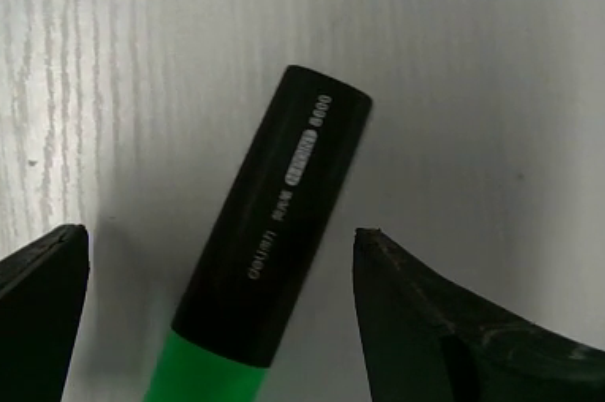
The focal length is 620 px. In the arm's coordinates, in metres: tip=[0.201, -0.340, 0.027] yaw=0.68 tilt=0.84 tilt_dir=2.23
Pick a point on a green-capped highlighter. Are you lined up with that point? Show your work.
Green-capped highlighter: at (236, 307)
Spot straight below the gripper: (217, 239)
Offset right in the image ≈ 0.004 m
Offset up in the image ≈ -0.016 m
Image right, in the arm's axes = (cos(yaw), sin(yaw)) = (cos(0.68), sin(0.68)) = (0.778, 0.629)
Image up, in the arm's axes = (-sin(yaw), cos(yaw)) = (-0.629, 0.778)
Move = offset right × image right + offset up × image up = 0.004 × (0.778, 0.629) + (-0.016) × (-0.629, 0.778) = (0.013, -0.010) m
Goal = tip + move = (0.201, -0.340) + (0.013, -0.010) = (0.214, -0.350) m
Distance to move = √(0.013² + (-0.010)²) = 0.016 m
Lined up (within 0.02 m)? 0.016 < 0.02, so yes
